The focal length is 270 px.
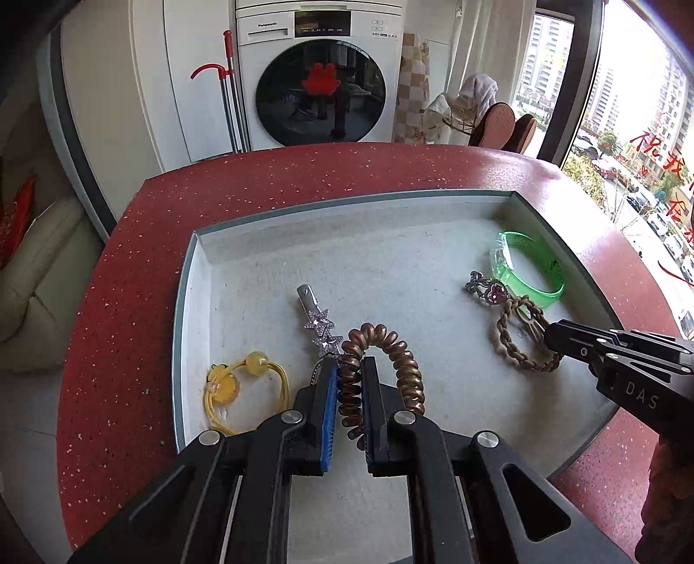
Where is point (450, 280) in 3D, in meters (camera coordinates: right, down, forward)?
(0.072, -0.011, 0.183)

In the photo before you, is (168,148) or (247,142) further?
(247,142)

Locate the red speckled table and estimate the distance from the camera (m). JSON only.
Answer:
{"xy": [122, 304], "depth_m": 0.167}

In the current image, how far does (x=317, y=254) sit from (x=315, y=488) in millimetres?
152

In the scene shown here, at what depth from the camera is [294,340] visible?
0.502ft

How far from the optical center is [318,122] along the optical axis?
0.88m

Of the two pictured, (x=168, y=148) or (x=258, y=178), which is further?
(x=168, y=148)

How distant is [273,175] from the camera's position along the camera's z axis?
0.894 feet

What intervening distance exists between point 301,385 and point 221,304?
0.08 metres

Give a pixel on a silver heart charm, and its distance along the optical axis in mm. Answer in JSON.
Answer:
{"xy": [488, 291], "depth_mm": 166}

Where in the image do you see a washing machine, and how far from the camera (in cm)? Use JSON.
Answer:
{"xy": [317, 78], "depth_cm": 71.9}

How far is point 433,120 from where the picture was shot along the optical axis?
2.502 feet

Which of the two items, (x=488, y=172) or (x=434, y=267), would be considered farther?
(x=488, y=172)

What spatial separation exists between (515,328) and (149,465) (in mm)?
255

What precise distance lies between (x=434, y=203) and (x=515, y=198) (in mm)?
96

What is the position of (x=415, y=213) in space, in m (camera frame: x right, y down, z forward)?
(0.053, -0.068, 0.207)

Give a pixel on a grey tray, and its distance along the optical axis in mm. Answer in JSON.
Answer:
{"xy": [187, 278], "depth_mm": 142}

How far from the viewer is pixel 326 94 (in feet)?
2.57

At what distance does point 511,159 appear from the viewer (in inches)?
13.99

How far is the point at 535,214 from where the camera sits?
199mm

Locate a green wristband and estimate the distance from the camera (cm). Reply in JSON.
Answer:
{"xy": [529, 273], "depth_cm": 19.2}

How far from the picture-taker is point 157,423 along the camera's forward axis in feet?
0.39

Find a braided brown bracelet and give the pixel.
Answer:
[508,343]
